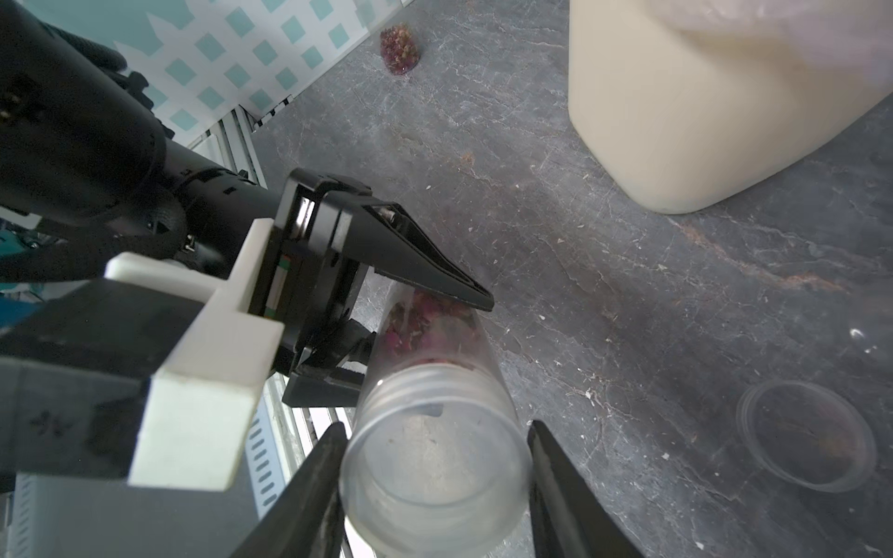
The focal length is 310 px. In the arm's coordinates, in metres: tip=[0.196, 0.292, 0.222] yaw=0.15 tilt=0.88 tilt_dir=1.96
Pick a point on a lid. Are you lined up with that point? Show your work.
Lid: pixel (435, 468)
Spot straight below the gripper: (441, 448)
Gap right in the picture ≈ 0.002 m
Gap up in the picture ≈ -0.003 m
Picture right, in the arm's axes = (cos(yaw), sin(yaw)) = (cos(0.15), sin(0.15)) = (0.989, 0.149)
Picture up, in the arm's axes = (-sin(yaw), cos(yaw)) = (-0.149, 0.989)
Move = gap right · picture right + gap up · picture up = 0.002 · (0.989, 0.149) + (-0.003) · (-0.149, 0.989) = (0.002, -0.003) m
Goal = tip + move = (0.196, 0.292) + (0.002, -0.003) = (0.198, 0.289) m
Distance to move = √(0.002² + (-0.003)²) = 0.004 m
Lined up (within 0.02 m)? 0.004 < 0.02, so yes
